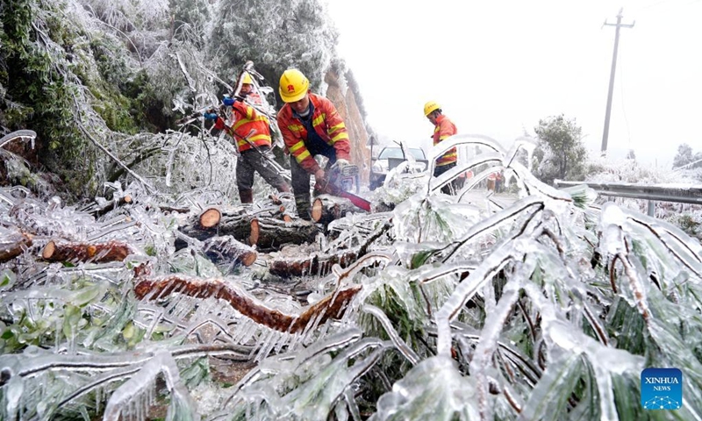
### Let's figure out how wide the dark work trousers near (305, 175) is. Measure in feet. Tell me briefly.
Around 1.1 feet, I'd say.

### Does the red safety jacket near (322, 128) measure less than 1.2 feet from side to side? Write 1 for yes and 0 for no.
0

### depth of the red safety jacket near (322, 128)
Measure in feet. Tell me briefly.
Maybe 13.0 feet.

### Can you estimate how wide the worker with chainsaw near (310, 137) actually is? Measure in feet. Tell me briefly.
The worker with chainsaw near (310, 137): about 1.8 feet.

